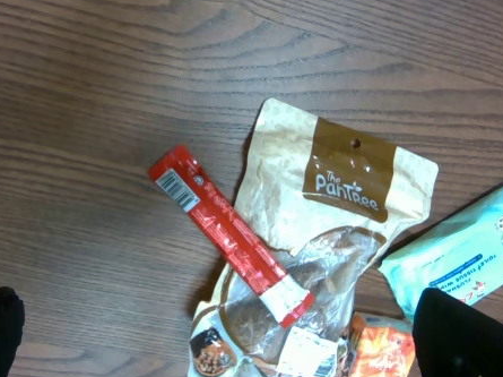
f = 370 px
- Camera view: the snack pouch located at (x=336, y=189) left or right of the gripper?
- Right
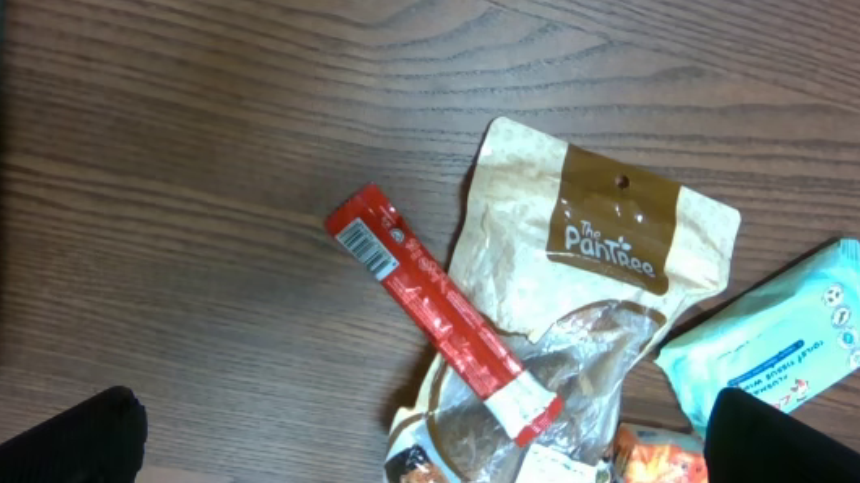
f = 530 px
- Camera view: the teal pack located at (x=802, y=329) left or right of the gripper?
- Right
